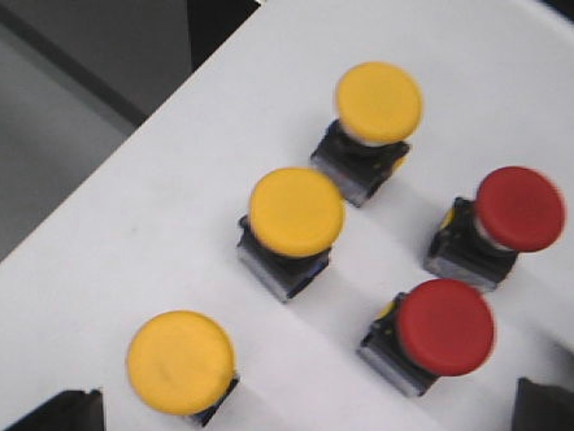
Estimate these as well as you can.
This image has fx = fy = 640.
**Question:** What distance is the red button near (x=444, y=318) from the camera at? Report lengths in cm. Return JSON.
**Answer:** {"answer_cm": 24.6}

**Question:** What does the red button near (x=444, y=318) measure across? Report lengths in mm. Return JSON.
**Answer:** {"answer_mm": 37}

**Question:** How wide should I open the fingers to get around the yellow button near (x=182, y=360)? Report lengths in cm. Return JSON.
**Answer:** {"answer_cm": 3.7}

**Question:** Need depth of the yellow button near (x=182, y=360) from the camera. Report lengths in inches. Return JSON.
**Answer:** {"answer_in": 9.0}

